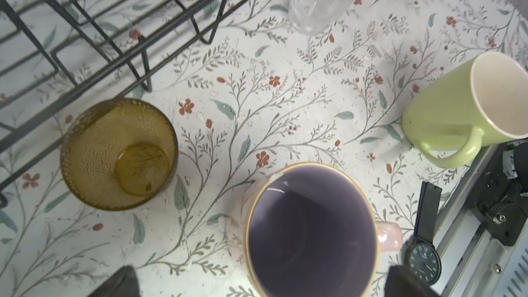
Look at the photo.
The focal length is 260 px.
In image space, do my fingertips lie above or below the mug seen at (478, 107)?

below

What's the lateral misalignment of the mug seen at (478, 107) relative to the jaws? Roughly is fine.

19 cm to the right

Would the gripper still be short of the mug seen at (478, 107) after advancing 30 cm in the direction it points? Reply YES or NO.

NO

